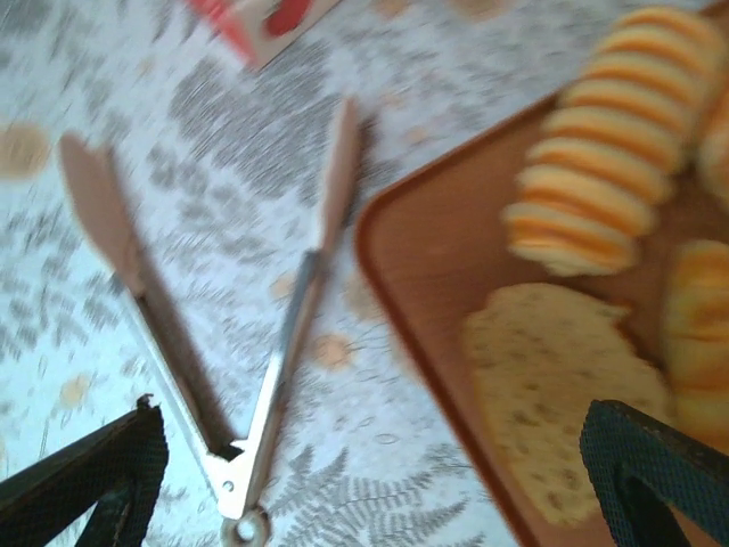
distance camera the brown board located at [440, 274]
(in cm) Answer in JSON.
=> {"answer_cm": 24.3}
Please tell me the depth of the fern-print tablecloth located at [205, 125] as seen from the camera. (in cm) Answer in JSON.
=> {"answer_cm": 27.2}
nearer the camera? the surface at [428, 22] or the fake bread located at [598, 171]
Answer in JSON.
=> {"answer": "fake bread located at [598, 171]"}
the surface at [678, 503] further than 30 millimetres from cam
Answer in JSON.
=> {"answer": true}
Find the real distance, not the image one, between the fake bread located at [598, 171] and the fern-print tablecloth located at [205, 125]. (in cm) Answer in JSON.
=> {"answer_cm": 22.3}
